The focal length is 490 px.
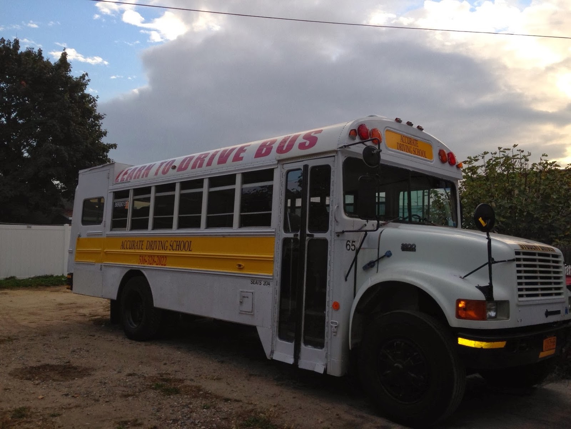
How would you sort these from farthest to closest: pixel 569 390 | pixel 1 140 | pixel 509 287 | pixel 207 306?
pixel 1 140
pixel 207 306
pixel 569 390
pixel 509 287

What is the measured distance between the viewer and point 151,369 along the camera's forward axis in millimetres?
5957

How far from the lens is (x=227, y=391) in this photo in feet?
16.8

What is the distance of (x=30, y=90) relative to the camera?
22984mm

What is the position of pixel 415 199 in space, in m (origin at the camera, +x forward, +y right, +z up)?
(5.36, 1.41, 0.16)

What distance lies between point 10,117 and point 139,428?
76.4ft

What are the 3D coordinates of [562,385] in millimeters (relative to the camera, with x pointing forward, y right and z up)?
(5535, 3107, -1912)

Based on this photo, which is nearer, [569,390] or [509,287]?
[509,287]

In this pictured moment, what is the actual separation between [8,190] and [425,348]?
878 inches

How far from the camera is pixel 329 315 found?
4.80m

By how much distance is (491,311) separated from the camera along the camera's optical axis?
3.84 meters

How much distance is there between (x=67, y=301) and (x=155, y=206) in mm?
6729

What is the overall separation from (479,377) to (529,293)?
2175 mm

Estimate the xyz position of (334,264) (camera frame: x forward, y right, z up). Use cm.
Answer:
(482, 47, -49)

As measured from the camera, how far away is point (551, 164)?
332 inches

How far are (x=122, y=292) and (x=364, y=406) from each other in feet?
15.6

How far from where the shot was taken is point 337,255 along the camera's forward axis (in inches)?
189

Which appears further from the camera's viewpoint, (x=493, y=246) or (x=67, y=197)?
(x=67, y=197)

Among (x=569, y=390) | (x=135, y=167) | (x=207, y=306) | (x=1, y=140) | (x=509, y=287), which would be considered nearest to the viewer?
(x=509, y=287)

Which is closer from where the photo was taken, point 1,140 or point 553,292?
point 553,292

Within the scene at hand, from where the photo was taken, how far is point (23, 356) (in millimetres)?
6543

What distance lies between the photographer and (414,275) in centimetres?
419

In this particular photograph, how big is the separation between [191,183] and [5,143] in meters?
20.3
